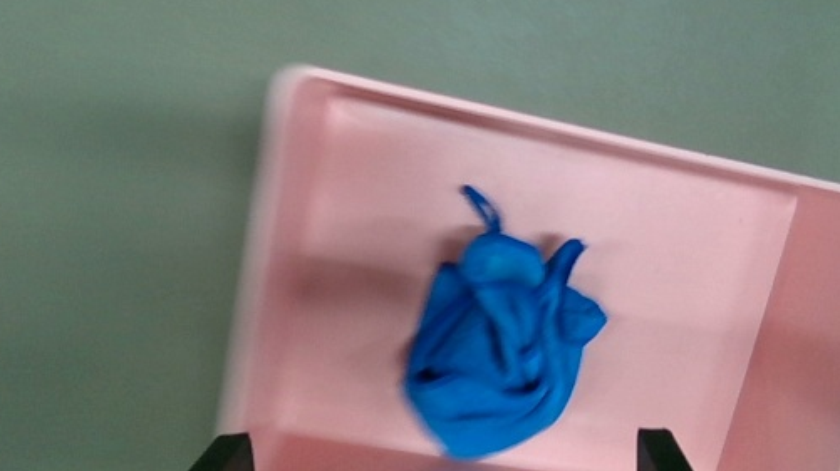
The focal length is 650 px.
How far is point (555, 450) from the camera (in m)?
0.429
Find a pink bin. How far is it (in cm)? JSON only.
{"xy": [755, 285], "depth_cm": 41.9}
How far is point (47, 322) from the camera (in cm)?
38.2
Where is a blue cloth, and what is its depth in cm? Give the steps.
Position in the image: (505, 329)
Edge pixels: (425, 310), (578, 359)
Size in pixels = √((578 - 425)² + (359 - 310)²) = 161 px
True size ≈ 9.7 cm
Depth = focal length · true size / size in pixels = 650 · 9.7 / 161 = 39.2 cm
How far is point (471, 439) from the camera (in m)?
0.401
